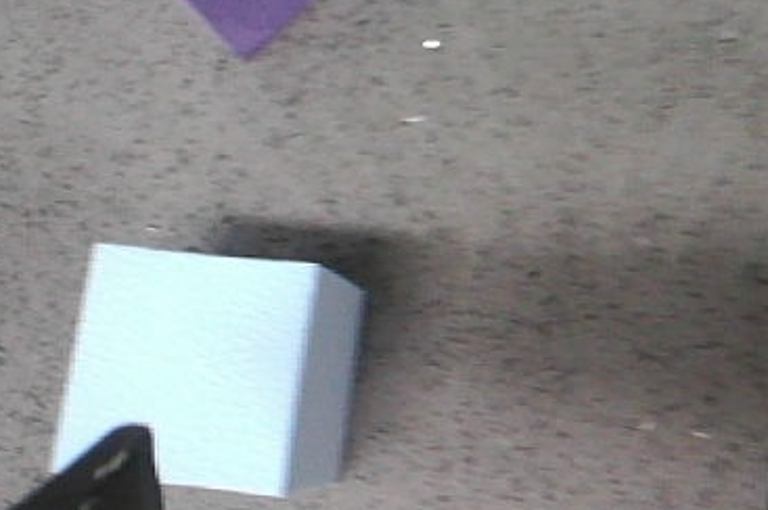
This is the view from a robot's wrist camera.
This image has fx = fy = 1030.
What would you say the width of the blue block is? 5.3 centimeters.
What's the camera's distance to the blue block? 24.1 centimeters.
